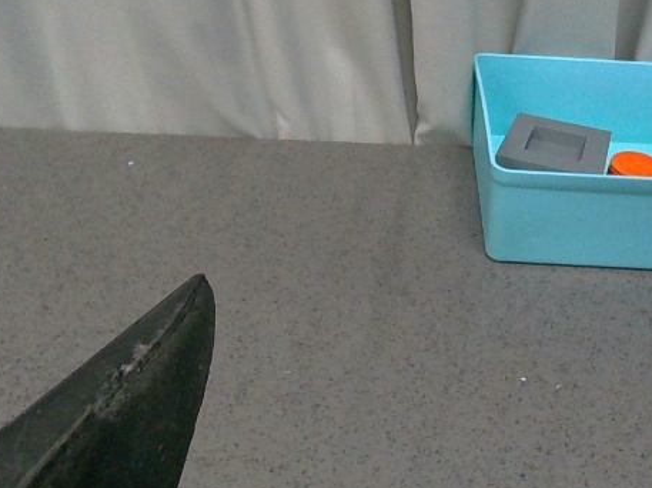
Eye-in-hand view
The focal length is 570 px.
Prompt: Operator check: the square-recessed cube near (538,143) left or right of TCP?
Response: Right

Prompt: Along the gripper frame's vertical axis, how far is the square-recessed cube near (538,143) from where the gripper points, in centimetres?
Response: Down: 16.5 centimeters

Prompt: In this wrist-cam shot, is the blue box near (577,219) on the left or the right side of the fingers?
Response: Right

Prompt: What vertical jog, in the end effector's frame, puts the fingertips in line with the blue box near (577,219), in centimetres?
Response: Down: 19.1 centimeters

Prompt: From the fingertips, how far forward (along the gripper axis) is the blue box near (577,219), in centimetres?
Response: 31.0 centimeters

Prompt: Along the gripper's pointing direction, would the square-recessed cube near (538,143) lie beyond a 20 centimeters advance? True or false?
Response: True

